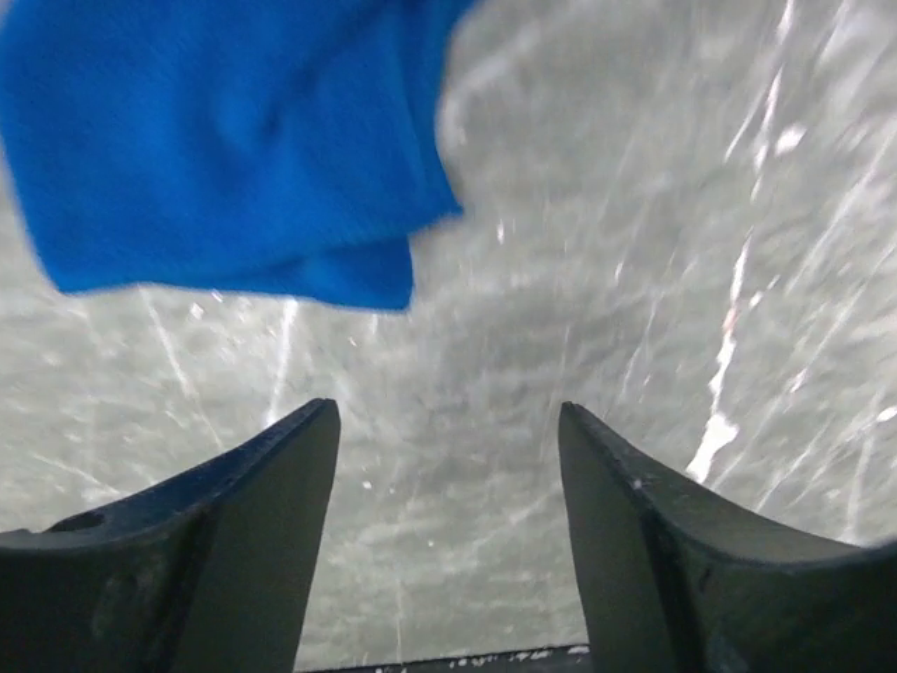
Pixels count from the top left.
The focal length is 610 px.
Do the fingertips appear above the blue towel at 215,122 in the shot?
No
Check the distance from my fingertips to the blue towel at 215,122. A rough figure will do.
About 11 cm
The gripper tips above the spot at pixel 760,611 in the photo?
Yes
